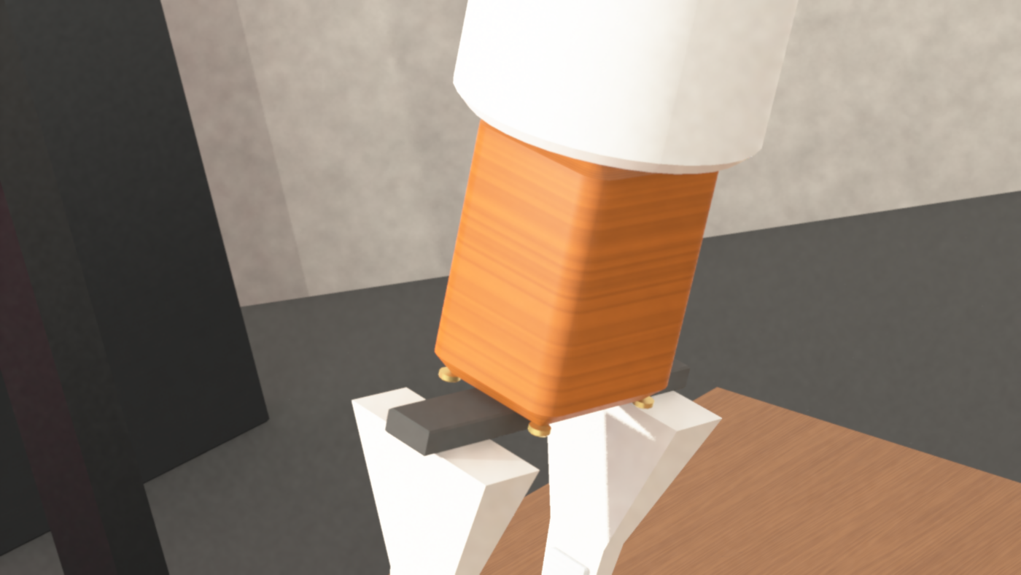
Prompt: Tell me the distance between the camera and point (19,33).
Response: 9.7 ft.

Prompt: Tell me the distance between the camera and point (914,31).
Response: 11.5 ft.

Prompt: Tell me the distance between the camera and point (863,67).
Response: 11.6 ft.

Prompt: Tell me the distance between the camera and point (633,546).
Response: 3.7 ft.

Prompt: Tell me the distance between the camera and point (157,110).
Response: 10.2 ft.

Prompt: Tell me the distance between the camera and point (509,508).
Response: 1.6 ft.

Prompt: please estimate depth for point (548,333)
Response: 1.5 ft.

Prompt: how far apart point (863,67) and point (19,33)
Response: 4.4 ft.

